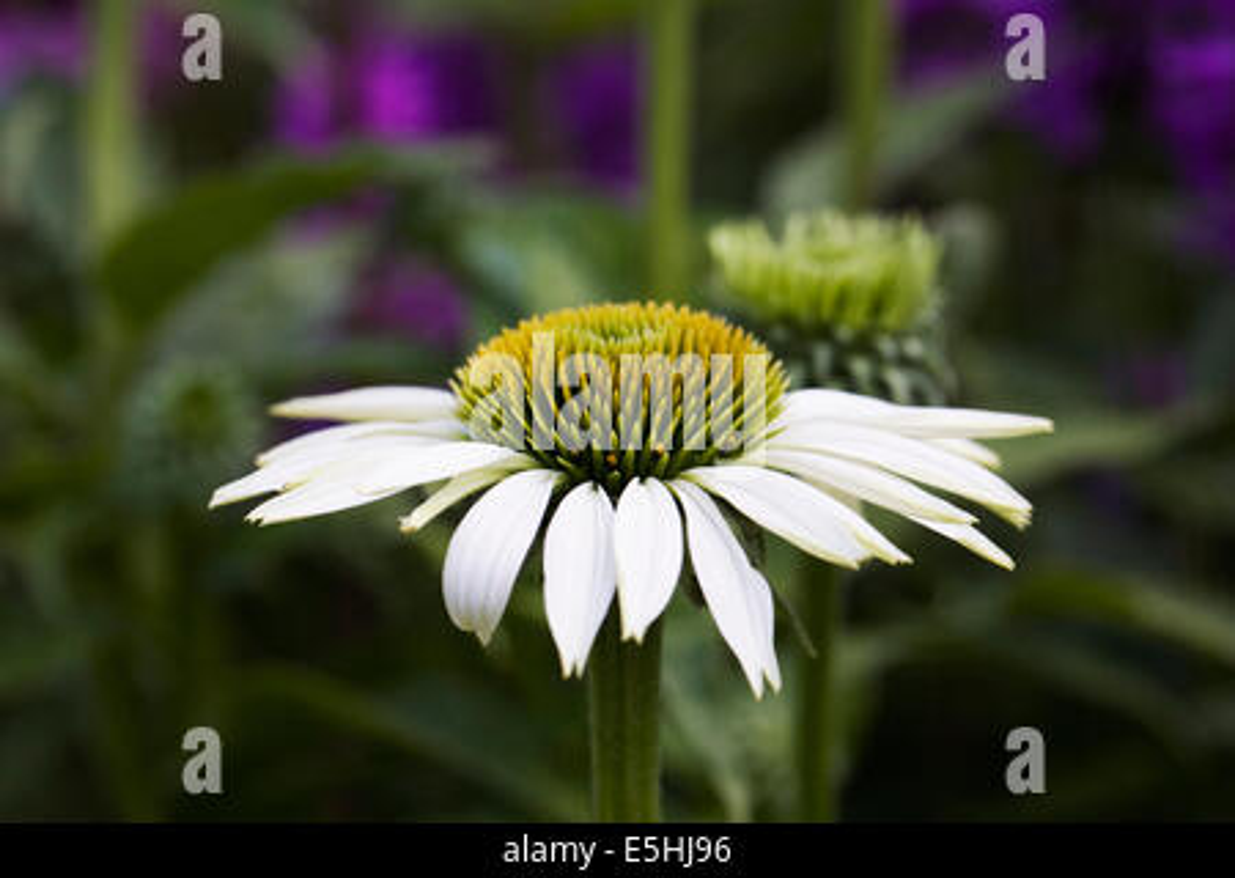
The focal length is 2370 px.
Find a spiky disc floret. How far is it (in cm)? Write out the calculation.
Location: (621, 390)
Endpoints: (454, 390), (783, 388)
Apparent size = sqrt((783 - 454)^2 + (390 - 388)^2) = 329 px
Real size ≈ 3.6 cm
Depth = focal length * real size / apparent size = 2370 * 3.6 / 329 = 25.9 cm
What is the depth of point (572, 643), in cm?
22.5
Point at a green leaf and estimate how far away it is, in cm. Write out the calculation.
Location: (237, 220)
Endpoints: (100, 281), (465, 152)
Apparent size = sqrt((465 - 100)^2 + (281 - 152)^2) = 387 px
Real size ≈ 6.4 cm
Depth = focal length * real size / apparent size = 2370 * 6.4 / 387 = 39.2 cm
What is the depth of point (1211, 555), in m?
0.476
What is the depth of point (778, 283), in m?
0.318
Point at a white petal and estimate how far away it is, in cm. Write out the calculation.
Location: (907, 415)
Endpoints: (786, 404), (1052, 429)
Apparent size = sqrt((1052 - 786)^2 + (429 - 404)^2) = 267 px
Real size ≈ 3.0 cm
Depth = focal length * real size / apparent size = 2370 * 3.0 / 267 = 26.6 cm
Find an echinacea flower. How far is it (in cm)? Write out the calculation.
Location: (640, 470)
Endpoints: (229, 487), (1027, 503)
Apparent size = sqrt((1027 - 229)^2 + (503 - 487)^2) = 798 px
Real size ≈ 8.5 cm
Depth = focal length * real size / apparent size = 2370 * 8.5 / 798 = 25.2 cm
